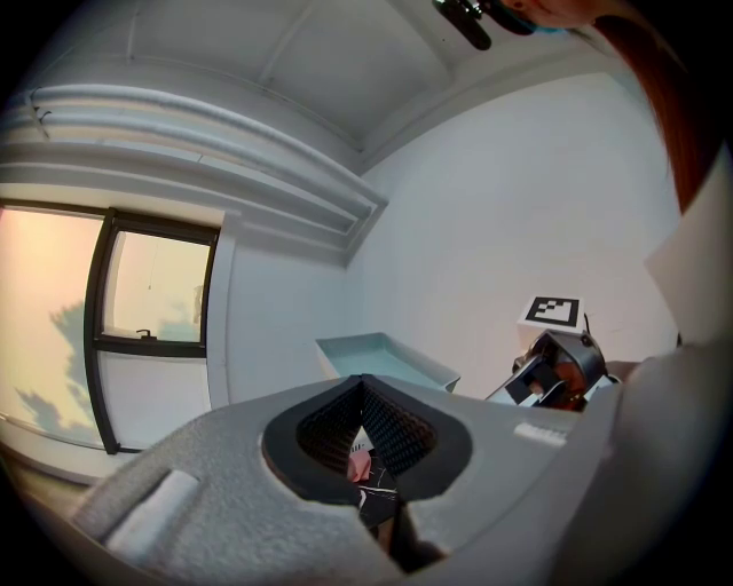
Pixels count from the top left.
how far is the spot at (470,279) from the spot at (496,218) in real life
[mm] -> 361 mm
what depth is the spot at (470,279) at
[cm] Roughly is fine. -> 83 cm
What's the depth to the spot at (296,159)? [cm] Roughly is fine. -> 89 cm
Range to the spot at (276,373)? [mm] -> 1038 mm
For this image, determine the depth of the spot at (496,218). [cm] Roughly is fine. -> 74 cm
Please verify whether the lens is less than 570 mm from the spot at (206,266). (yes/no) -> no
